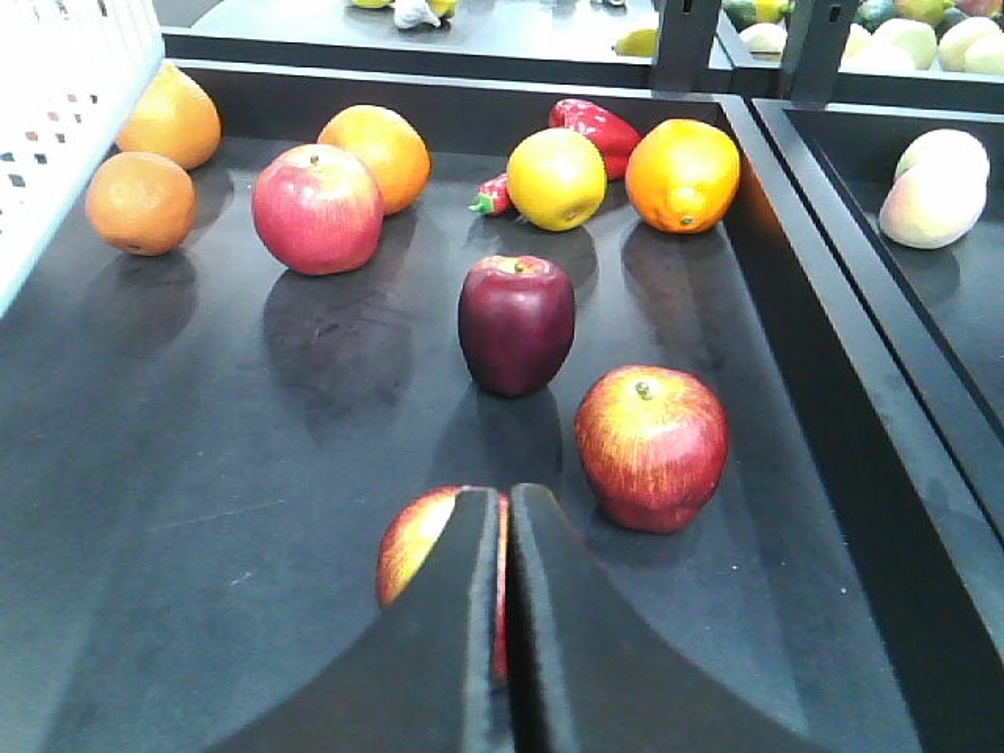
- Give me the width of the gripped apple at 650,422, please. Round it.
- About 0.07 metres across.
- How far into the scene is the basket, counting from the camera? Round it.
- The basket sits about 0.41 metres away.
